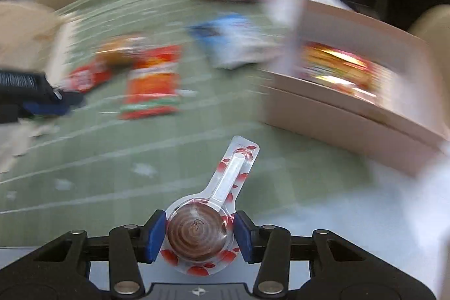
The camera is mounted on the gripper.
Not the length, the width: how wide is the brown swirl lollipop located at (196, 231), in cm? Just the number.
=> 3.2
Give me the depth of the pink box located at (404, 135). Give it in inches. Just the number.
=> 6.2
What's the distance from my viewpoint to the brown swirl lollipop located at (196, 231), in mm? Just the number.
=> 129
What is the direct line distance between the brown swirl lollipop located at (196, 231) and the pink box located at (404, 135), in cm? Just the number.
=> 19.2
